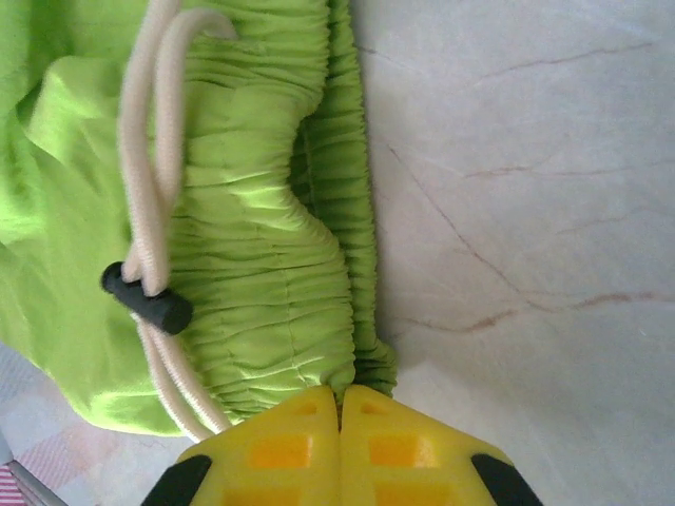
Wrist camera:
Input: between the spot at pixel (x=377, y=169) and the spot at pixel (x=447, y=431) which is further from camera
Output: spot at pixel (x=377, y=169)
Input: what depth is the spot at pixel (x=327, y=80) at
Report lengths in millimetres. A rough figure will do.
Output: 87
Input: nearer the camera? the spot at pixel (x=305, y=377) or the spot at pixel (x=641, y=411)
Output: spot at pixel (x=641, y=411)
